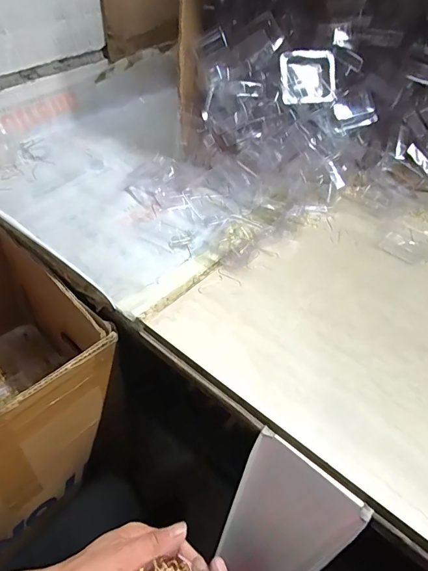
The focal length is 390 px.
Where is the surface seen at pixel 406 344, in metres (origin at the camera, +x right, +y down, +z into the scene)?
(0.231, 0.070, 0.461)

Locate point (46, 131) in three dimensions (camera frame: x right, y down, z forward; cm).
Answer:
(-34.1, -31.4, 78.4)

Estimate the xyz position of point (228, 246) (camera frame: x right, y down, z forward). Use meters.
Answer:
(0.022, -0.059, 0.575)

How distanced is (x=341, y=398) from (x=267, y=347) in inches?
3.88

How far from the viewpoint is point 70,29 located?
732mm

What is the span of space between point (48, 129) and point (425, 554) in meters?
0.883

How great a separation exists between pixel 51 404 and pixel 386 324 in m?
0.423

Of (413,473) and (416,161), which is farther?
(416,161)

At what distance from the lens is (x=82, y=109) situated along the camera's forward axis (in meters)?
0.824

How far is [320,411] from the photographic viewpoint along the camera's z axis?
0.404m

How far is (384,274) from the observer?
55.5 cm

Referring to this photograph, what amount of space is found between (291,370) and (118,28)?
80.4 centimetres

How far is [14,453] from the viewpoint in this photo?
0.453 m

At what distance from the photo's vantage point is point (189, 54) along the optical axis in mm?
609

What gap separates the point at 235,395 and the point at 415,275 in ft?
1.073

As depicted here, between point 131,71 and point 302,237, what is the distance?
0.579 metres

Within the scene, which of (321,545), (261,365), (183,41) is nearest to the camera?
(321,545)

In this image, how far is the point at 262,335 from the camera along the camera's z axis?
0.472 m

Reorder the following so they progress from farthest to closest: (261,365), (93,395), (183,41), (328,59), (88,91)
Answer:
1. (88,91)
2. (328,59)
3. (183,41)
4. (93,395)
5. (261,365)

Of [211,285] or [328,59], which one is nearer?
[211,285]

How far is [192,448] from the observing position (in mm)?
1078

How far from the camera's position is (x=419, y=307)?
0.502m

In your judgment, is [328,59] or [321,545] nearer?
[321,545]
